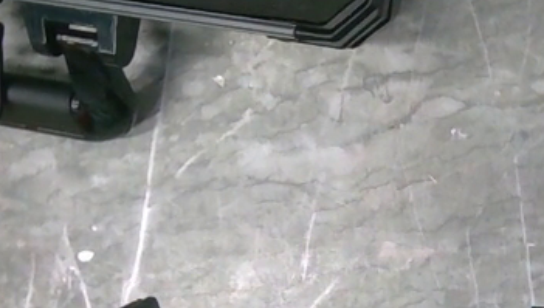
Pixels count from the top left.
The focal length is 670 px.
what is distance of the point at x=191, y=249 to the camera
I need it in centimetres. It's roughly 30.8 centimetres from the lens.
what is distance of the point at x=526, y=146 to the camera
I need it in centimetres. It's roughly 25.3 centimetres from the lens.
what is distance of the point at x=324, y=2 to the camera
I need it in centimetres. It's roughly 21.6 centimetres from the lens.
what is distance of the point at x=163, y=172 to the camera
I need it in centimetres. It's roughly 30.5 centimetres from the lens.
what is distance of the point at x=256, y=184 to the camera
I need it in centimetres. It's roughly 29.2 centimetres from the lens.
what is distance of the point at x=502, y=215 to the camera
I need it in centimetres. It's roughly 26.0 centimetres from the lens.
